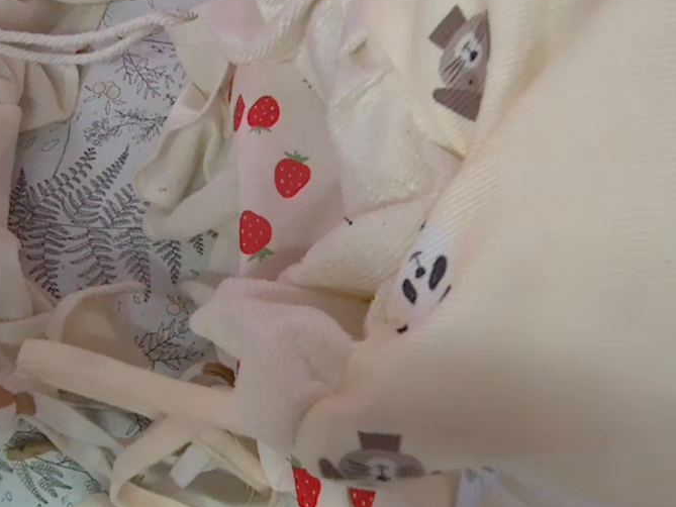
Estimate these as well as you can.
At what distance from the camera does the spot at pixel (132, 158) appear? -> The camera is 40.4 cm from the spot at pixel (132, 158).
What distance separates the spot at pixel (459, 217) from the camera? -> Depth: 17.5 cm.
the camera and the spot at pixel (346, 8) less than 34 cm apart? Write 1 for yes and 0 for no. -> 1
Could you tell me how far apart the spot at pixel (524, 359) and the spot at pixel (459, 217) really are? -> Around 3.6 cm.
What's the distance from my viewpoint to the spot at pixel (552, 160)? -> Estimated at 16.6 cm.
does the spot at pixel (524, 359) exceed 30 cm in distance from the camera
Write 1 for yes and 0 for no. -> 0
